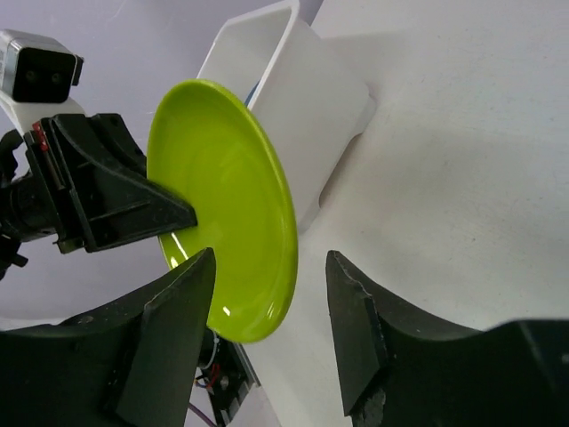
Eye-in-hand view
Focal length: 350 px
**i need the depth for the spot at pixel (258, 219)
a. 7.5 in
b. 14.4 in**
a

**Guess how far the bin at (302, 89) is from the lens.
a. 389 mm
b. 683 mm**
a

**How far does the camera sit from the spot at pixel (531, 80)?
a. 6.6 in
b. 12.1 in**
b

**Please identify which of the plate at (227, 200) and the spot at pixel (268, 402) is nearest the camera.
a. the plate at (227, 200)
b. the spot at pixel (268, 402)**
a

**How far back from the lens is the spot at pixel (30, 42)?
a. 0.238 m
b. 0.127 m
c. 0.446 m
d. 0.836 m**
a

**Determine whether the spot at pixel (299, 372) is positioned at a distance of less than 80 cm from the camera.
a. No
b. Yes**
b

